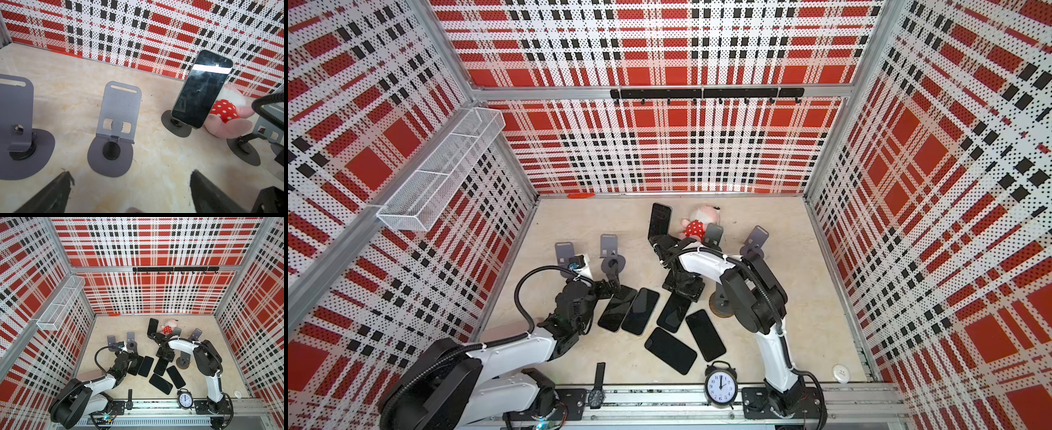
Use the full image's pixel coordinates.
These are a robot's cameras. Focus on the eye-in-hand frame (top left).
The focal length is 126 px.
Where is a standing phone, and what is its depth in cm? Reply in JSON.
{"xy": [200, 89], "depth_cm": 26.6}
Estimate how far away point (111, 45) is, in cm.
49.6
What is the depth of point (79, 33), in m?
0.463
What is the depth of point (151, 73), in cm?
55.6
